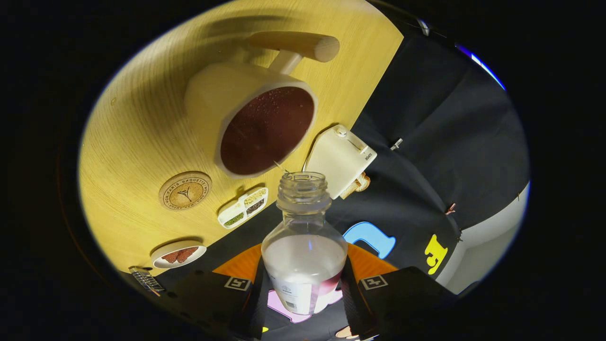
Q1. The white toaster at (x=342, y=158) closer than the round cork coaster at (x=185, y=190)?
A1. no

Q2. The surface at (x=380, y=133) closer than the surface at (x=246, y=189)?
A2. no

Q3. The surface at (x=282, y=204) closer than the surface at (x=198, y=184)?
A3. yes

